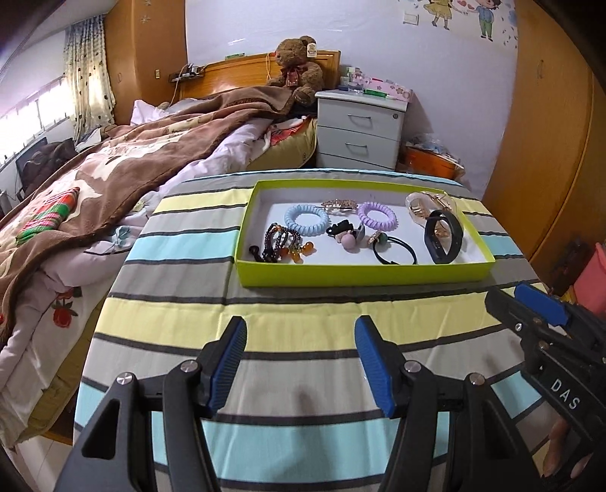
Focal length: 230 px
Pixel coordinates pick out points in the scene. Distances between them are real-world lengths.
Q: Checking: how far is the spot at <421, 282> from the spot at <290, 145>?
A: Around 85.8 centimeters.
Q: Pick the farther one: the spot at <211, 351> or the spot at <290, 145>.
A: The spot at <290, 145> sits farther back.
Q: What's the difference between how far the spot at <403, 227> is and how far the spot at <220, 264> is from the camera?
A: 4.2 centimeters, approximately.
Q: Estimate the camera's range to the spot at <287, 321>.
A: Looks like 18.9 centimeters.
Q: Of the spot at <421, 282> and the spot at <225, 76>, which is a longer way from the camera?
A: It's the spot at <225, 76>.
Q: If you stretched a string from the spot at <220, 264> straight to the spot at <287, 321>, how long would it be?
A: My estimate is 9.6 centimeters.
